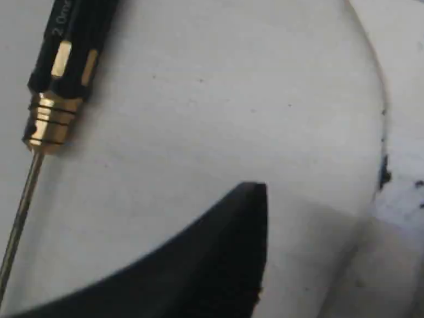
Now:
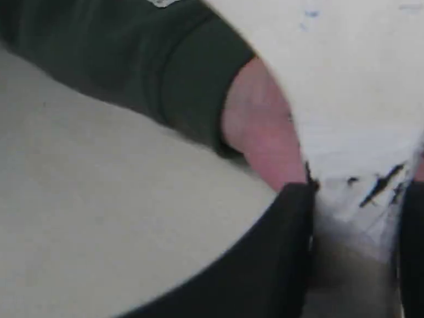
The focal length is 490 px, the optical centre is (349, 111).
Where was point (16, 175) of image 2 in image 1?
out of view
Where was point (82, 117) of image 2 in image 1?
out of view
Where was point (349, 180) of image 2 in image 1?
moved
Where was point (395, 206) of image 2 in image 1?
moved
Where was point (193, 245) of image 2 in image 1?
out of view
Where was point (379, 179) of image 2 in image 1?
moved
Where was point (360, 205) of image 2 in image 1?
moved
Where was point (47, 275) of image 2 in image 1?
out of view
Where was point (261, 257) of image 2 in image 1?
on the gripper
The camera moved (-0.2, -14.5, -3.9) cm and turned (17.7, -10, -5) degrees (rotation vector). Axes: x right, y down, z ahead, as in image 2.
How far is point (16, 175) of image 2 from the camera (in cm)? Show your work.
Match in image 1: out of view, so can't triangulate
Estimated depth ≈ 39.0 cm
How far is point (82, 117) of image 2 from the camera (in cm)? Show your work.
Match in image 1: out of view, so can't triangulate
Estimated depth ≈ 39.9 cm
